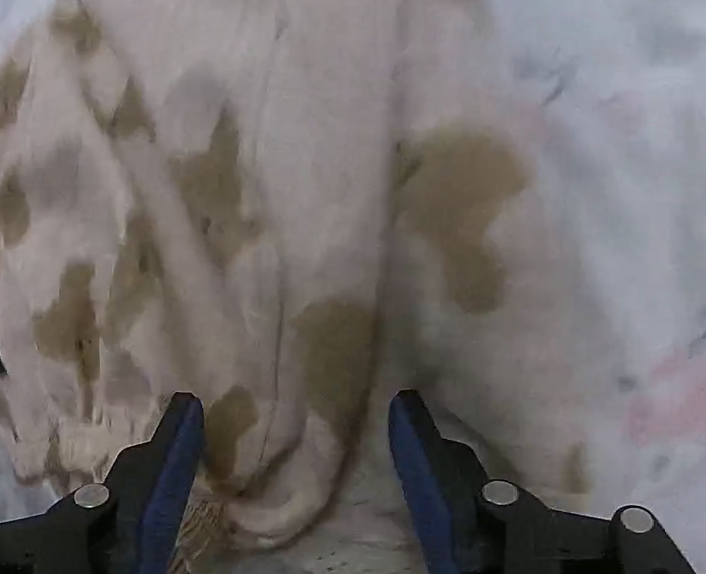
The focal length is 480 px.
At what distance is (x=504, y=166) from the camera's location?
0.387ft

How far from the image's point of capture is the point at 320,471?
135 mm

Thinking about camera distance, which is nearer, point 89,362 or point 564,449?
point 564,449

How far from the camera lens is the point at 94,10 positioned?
166 millimetres

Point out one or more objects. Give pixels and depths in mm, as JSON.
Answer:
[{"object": "bedsheet", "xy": [663, 155], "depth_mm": 100}, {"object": "pants", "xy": [200, 172], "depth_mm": 141}]

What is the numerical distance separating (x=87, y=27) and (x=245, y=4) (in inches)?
3.64

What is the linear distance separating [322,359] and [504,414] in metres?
0.053

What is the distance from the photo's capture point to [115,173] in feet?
0.508

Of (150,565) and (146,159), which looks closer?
(150,565)

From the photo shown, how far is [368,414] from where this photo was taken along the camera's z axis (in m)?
0.134

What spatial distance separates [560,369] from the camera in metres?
0.116

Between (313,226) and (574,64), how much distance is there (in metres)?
0.085

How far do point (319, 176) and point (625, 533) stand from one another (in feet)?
0.367

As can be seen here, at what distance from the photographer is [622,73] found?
10.2cm

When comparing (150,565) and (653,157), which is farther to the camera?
(653,157)

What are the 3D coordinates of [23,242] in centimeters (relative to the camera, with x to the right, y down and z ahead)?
(-13.9, -1.9, 16.8)

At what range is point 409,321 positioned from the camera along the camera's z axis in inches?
5.02

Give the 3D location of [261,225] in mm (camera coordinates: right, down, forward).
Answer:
(-26, -18, 133)
